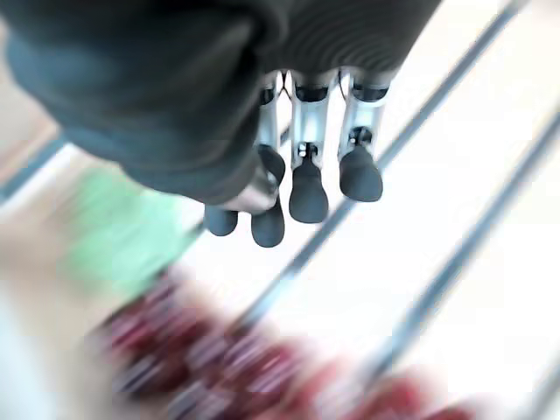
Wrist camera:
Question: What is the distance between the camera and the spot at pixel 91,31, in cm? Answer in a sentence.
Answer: Seen from the camera, the spot at pixel 91,31 lies at a depth of 3.7 cm.

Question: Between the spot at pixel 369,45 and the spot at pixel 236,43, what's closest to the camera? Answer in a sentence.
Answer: The spot at pixel 369,45 and the spot at pixel 236,43 differ in depth, and the closer of them is the spot at pixel 236,43.

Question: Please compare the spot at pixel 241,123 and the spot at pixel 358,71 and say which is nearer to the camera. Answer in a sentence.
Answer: Checking the spot at pixel 241,123 against the spot at pixel 358,71, the one with less depth is the spot at pixel 241,123.

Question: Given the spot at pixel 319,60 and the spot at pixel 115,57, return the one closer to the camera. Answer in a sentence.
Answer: Of the spot at pixel 115,57 and the spot at pixel 319,60, the one nearer the lens is the spot at pixel 115,57.

